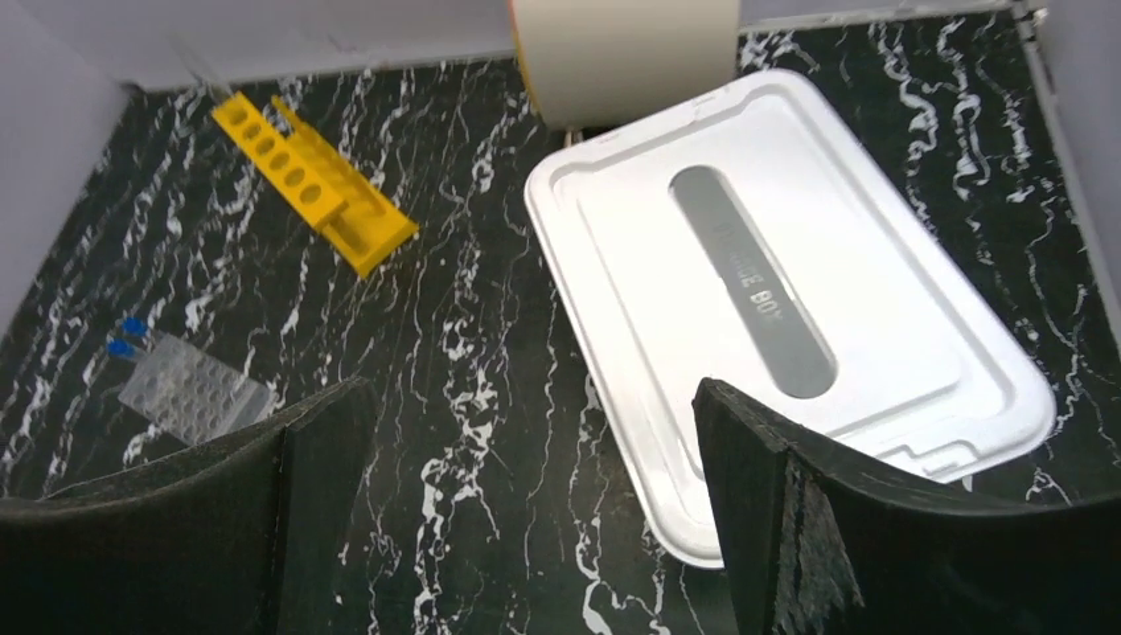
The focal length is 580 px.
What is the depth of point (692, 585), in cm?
41.7
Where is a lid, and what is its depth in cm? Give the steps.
Location: (752, 270)
Opposite edges: (594, 379), (936, 245)
Size in the image = sqrt((936 - 594)**2 + (379 - 245)**2) = 367 px
Actual size ~ 20.8 cm
Depth = focal length * actual size / size in the image = 580 * 20.8 / 367 = 32.9 cm
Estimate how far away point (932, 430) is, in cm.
28.6
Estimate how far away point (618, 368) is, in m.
0.338
